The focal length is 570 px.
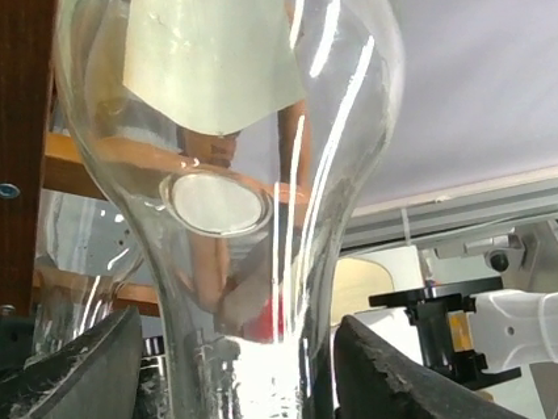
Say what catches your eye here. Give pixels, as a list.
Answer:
- clear wine bottle (260, 195)

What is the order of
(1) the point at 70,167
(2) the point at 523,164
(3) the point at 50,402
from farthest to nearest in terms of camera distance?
(2) the point at 523,164 → (1) the point at 70,167 → (3) the point at 50,402

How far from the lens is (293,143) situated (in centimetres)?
11.4

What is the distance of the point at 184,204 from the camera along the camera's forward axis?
4.36 inches

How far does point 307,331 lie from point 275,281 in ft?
0.041

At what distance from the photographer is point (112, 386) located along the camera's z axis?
0.111 m

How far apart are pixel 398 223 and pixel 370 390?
533 mm

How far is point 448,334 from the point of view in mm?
469

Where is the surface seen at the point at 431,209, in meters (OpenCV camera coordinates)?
(0.161, 0.001, 0.619)

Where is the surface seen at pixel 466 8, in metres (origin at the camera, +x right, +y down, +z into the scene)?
(0.144, -0.154, 0.458)

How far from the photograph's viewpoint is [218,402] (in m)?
0.106

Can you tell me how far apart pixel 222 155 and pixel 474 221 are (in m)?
0.551

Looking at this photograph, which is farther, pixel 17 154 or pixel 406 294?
pixel 406 294

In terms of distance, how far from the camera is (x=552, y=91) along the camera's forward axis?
52.9 cm

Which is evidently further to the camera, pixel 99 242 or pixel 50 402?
pixel 99 242

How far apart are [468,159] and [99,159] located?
535 mm

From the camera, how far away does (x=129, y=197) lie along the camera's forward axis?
4.49 inches

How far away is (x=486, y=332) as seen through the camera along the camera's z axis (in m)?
0.465
